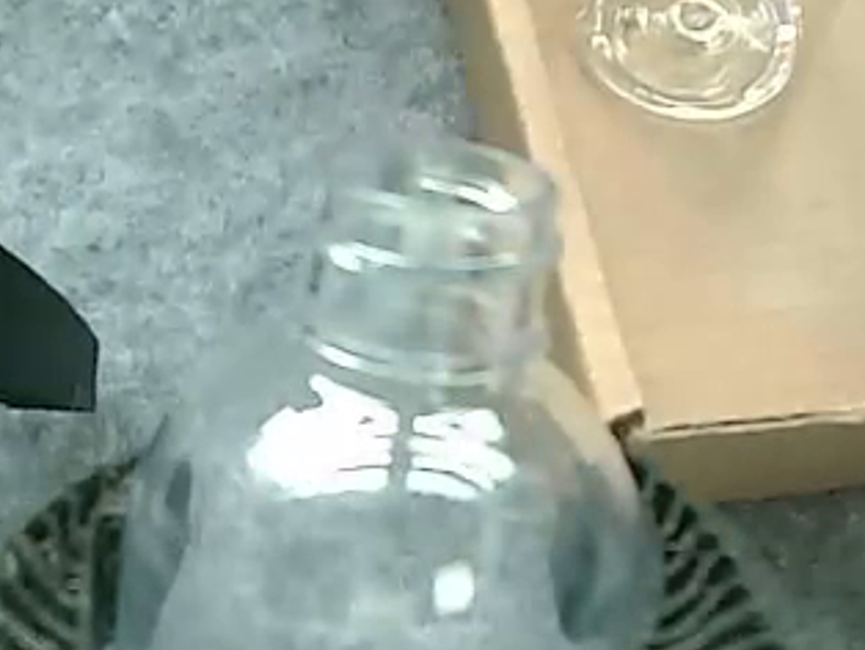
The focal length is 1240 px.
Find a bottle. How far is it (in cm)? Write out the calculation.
Position in the image: (387, 579)
Edges: (128, 519), (640, 519)
Span in pixels = 640 - 128 = 512 px
Actual span ≈ 4.6 cm
Distance = focal length * actual span / span in pixels = 1240 * 4.6 / 512 = 11.1 cm
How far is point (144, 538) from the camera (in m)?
0.110
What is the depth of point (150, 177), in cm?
20.6
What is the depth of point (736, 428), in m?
0.143
